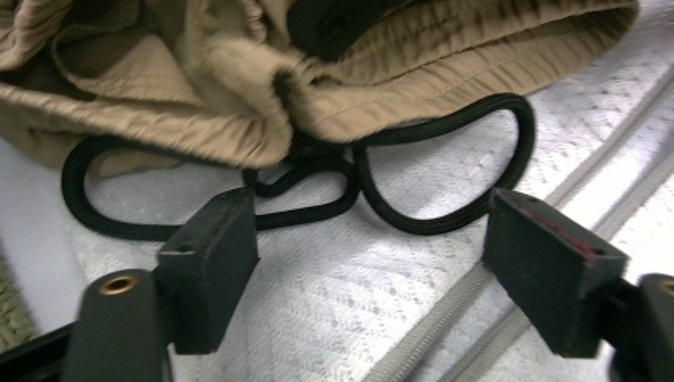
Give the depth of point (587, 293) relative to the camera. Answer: 0.06 m or so.
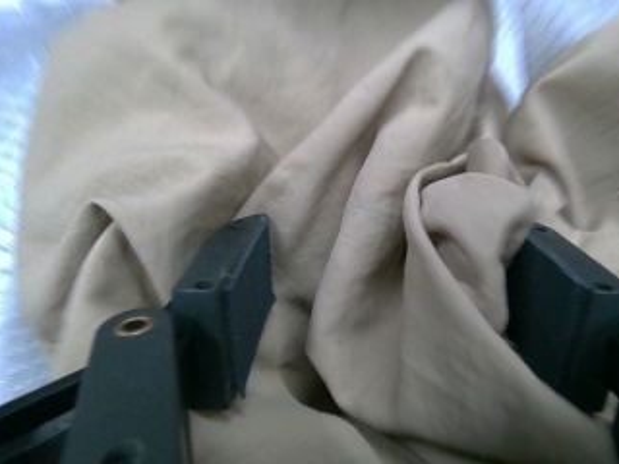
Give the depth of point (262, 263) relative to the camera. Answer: 0.09 m or so.
